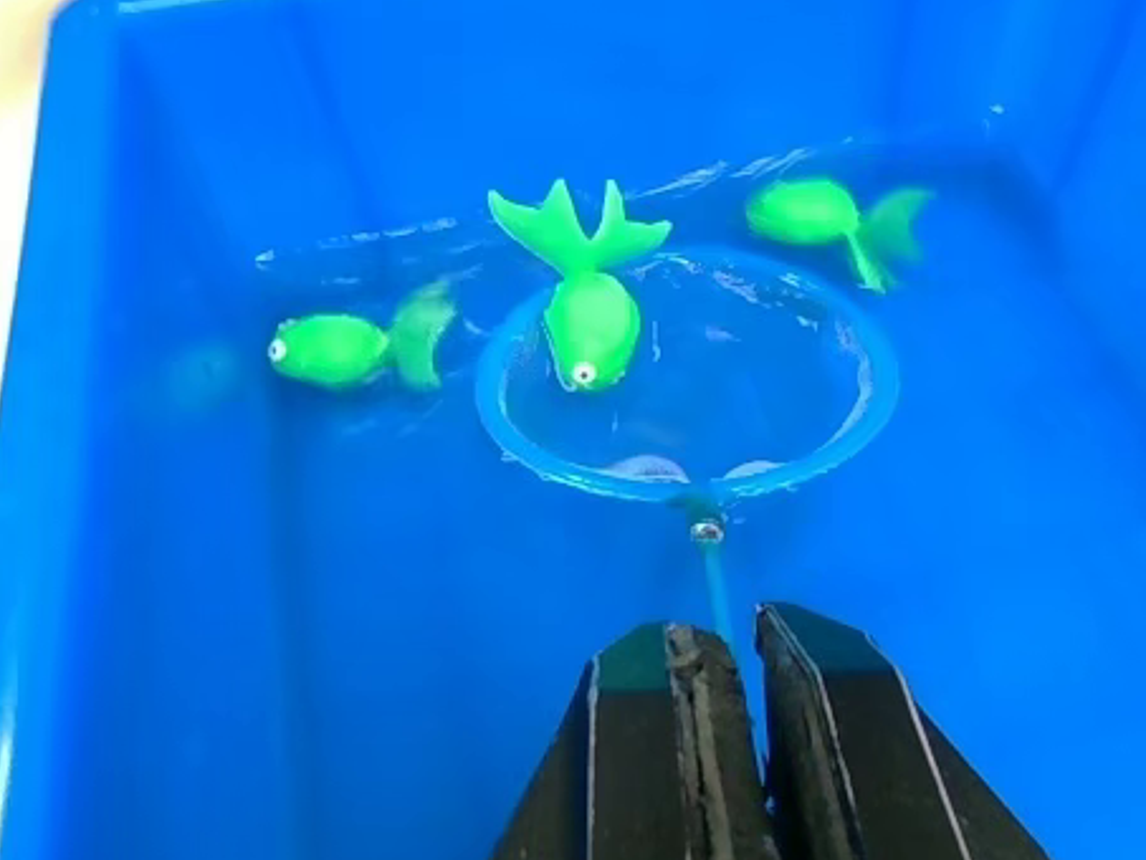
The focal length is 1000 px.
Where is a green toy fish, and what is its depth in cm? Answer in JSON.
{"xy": [793, 211], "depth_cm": 21.3}
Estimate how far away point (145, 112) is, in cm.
17.4
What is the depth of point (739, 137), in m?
0.213
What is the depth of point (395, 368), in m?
0.204
